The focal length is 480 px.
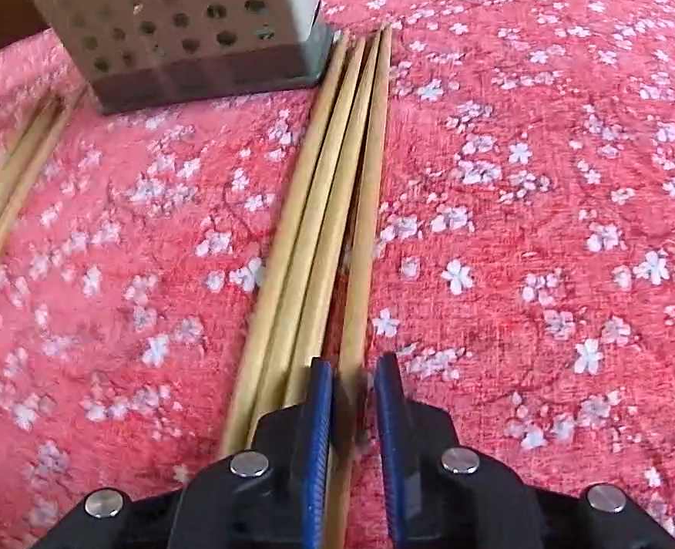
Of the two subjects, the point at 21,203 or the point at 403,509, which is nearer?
the point at 403,509

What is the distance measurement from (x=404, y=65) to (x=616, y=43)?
11.5 centimetres

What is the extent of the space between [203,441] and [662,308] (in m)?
0.144

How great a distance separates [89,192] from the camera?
19.6 cm

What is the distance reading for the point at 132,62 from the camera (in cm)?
20.3

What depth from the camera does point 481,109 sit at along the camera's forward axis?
0.590ft

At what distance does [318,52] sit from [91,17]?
0.112m

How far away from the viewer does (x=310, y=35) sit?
0.194 metres

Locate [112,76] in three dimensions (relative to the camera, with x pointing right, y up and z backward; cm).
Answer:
(-11.7, 10.0, -21.0)

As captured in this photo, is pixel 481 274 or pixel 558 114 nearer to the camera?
pixel 481 274

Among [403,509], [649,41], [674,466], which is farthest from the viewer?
[649,41]

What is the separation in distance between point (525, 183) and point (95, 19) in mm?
201

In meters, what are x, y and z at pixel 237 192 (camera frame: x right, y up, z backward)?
(-0.038, 0.031, -0.177)

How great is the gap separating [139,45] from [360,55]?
107mm

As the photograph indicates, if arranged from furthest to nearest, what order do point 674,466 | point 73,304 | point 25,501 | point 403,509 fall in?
1. point 73,304
2. point 25,501
3. point 674,466
4. point 403,509

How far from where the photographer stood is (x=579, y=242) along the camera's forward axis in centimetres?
14.0

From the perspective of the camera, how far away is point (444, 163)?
0.167 m

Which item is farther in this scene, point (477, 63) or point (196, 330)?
point (477, 63)

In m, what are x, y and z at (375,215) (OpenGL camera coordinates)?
(0.013, 0.020, -0.159)

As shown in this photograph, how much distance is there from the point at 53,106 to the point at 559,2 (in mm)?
315

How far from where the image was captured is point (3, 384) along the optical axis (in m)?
0.151

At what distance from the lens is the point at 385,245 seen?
0.153 m

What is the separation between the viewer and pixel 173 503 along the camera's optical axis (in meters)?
0.071
